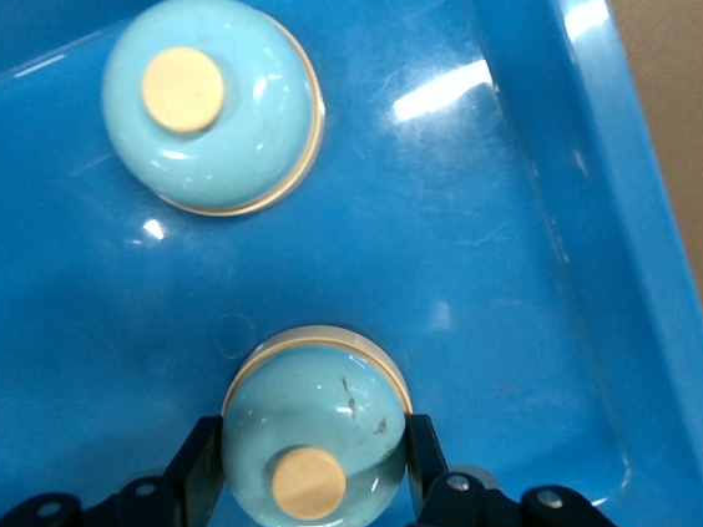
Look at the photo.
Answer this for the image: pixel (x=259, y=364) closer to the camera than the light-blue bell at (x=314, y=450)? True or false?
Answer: false
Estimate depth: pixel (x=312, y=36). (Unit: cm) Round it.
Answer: 15 cm, roughly.
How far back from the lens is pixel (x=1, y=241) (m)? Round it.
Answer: Close to 0.16 m.
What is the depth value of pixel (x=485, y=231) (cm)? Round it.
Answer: Depth: 16 cm.
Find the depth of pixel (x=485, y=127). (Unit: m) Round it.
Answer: About 0.16 m from the camera.
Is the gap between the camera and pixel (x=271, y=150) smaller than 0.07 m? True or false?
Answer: false
